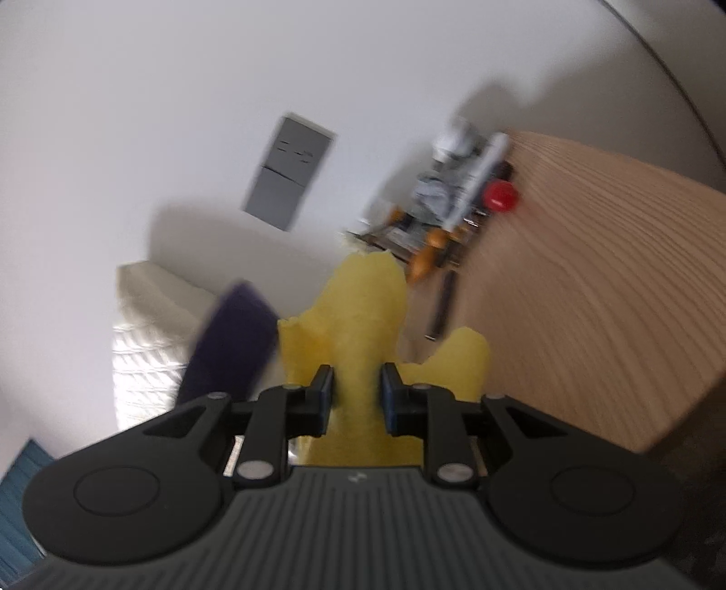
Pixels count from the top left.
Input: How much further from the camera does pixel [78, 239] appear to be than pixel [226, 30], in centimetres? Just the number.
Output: 19
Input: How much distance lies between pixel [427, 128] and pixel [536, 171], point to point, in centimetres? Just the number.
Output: 22
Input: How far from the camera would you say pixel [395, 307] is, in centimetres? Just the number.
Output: 17
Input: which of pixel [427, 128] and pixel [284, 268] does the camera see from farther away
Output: pixel [284, 268]
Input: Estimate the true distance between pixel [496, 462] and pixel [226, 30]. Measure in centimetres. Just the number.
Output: 58
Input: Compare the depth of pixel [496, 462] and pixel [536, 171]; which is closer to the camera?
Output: pixel [496, 462]
